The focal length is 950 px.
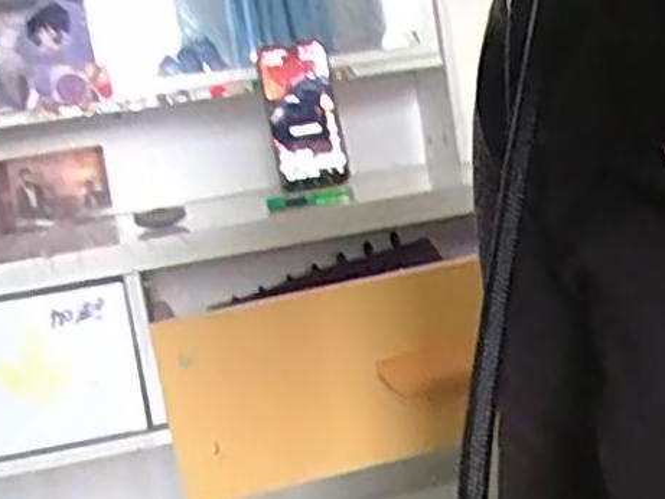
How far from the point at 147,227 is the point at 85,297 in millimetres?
119

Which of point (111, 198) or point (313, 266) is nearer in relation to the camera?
point (313, 266)

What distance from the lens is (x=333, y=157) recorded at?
1009 mm

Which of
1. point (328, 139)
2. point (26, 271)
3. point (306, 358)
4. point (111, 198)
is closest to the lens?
point (306, 358)

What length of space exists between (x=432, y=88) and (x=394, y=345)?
56.8 cm

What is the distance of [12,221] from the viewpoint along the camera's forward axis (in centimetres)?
110.3

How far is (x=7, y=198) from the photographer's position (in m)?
1.086

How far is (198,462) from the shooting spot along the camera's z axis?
24.42 inches

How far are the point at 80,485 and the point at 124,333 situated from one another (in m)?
0.419

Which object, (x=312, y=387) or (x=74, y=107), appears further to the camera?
(x=74, y=107)

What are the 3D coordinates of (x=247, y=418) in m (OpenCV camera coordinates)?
(-0.055, 0.110, 0.621)

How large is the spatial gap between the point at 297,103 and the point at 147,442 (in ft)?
1.287

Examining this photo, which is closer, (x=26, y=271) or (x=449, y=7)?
(x=26, y=271)

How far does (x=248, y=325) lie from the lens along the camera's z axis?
2.021ft

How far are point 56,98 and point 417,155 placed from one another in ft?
1.376

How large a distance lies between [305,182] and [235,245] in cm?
20.4

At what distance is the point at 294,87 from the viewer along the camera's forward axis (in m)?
1.008

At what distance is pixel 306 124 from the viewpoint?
3.306 ft

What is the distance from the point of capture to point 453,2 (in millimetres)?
1039

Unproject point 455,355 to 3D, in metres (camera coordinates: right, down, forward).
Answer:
(0.083, 0.072, 0.643)

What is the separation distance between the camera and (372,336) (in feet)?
2.066

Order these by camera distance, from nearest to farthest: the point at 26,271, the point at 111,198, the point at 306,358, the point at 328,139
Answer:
the point at 306,358, the point at 26,271, the point at 328,139, the point at 111,198

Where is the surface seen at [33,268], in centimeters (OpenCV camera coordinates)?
(-23.7, 1.5, 76.2)
